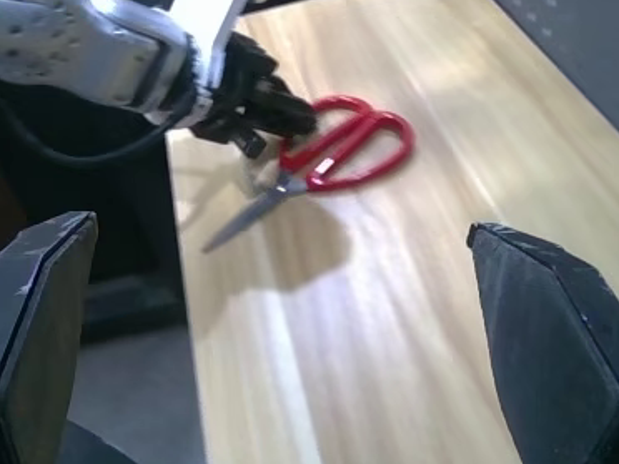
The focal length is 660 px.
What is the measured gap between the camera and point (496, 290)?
118 mm

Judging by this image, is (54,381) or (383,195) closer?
(54,381)

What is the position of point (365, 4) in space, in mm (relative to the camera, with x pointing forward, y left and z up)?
(596, -49, 206)

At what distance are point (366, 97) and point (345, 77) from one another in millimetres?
32

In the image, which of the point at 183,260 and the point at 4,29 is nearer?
the point at 4,29

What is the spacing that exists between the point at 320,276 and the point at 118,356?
31.59 inches

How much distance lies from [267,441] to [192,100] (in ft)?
0.635

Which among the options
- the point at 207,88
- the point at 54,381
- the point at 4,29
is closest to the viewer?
the point at 54,381

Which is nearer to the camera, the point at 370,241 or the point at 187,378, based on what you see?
the point at 370,241

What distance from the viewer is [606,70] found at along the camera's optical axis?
44.3cm

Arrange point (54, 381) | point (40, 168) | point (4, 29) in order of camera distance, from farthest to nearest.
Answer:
point (40, 168), point (4, 29), point (54, 381)

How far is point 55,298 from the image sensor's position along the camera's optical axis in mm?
97

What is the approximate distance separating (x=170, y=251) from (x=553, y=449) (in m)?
0.897

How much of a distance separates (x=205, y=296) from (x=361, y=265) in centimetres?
9.2

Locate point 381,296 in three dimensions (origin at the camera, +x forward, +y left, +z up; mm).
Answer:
(373, -39, -35)

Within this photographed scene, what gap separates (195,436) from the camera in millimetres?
987

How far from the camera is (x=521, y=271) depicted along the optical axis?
11.0 centimetres

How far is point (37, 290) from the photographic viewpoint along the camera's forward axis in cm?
9.2

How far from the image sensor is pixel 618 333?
9.2 centimetres

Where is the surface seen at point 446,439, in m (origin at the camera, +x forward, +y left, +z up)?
(0.315, -0.062, -0.095)

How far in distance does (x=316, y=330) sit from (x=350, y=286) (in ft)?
0.113

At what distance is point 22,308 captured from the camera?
0.087 meters

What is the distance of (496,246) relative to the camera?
11.9 centimetres
